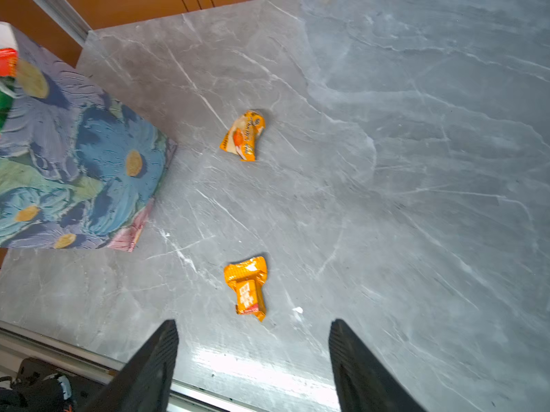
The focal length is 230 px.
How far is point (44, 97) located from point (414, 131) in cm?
45.7

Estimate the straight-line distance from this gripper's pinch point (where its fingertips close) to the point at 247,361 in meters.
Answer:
0.282

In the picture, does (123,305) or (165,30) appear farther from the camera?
(165,30)

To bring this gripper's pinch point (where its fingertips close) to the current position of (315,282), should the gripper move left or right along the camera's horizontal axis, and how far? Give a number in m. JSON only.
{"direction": "right", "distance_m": 0.064}

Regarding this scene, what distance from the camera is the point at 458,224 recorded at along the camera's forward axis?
0.329 metres

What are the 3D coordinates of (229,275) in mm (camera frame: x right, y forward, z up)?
(-71, 352, -99)

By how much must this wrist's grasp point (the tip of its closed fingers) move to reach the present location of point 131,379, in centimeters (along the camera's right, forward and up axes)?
(-3.2, -3.3, 0.3)

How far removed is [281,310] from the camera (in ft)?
1.108

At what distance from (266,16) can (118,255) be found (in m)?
0.547

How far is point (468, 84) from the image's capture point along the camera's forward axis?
37.5cm

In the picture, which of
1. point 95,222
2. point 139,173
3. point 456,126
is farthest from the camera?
point 456,126

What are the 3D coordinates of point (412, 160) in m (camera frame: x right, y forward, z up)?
(0.199, 0.360, 0.062)

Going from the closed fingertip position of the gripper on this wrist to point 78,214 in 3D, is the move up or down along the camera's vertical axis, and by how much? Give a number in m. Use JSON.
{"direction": "up", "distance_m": 0.040}

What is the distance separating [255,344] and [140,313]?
0.668 feet

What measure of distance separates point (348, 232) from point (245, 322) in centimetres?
19.5

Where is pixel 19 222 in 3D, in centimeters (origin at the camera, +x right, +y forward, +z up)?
(-25.2, 20.3, -1.6)

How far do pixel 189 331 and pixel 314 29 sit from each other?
0.557 metres

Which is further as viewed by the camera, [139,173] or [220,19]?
[220,19]

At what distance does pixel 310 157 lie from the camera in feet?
1.277

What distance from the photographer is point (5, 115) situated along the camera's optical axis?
6.69 inches

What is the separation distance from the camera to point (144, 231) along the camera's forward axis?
0.409m

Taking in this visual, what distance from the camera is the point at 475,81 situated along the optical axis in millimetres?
374

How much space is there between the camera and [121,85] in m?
0.524

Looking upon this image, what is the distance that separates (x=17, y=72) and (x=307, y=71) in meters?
0.402

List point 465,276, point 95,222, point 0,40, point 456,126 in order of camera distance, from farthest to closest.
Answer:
point 456,126 → point 465,276 → point 95,222 → point 0,40

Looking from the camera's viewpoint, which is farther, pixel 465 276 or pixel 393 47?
pixel 393 47

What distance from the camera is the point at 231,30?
50.1 cm
